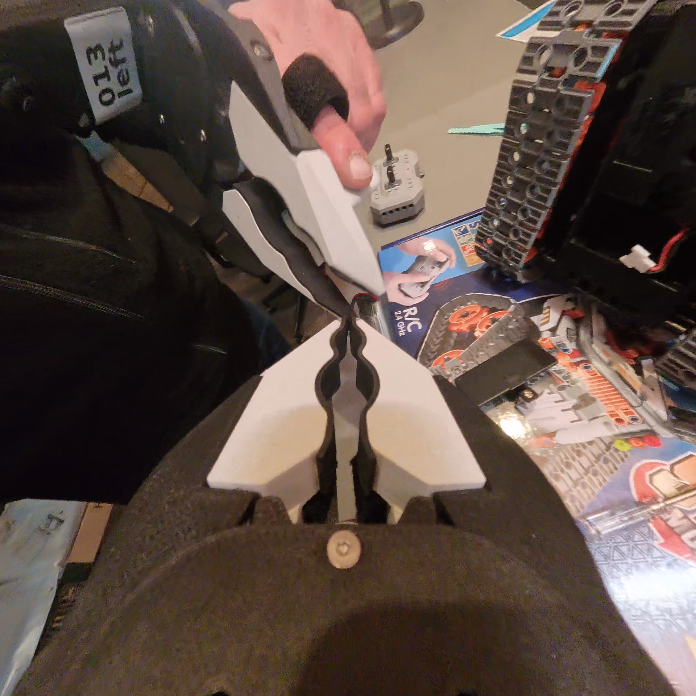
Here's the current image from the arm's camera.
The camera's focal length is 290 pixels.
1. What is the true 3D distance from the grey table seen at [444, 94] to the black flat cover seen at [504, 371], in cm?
Around 87.2 cm.
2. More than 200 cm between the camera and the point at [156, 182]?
no
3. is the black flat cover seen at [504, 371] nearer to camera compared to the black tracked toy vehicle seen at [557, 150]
no
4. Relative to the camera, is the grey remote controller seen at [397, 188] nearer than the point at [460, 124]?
yes
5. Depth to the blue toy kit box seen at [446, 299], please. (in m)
Depth: 0.219 m.
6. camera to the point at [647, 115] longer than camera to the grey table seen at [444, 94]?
no
